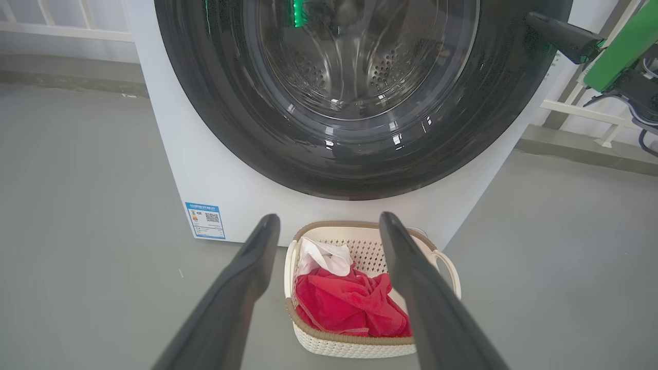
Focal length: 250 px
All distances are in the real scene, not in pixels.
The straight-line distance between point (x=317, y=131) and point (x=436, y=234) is 35.0 centimetres.
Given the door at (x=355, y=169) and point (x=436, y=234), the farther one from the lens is point (x=436, y=234).
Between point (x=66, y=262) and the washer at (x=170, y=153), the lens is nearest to the washer at (x=170, y=153).
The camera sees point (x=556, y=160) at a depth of 119.1 centimetres.
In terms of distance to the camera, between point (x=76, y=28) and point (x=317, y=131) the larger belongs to point (x=76, y=28).
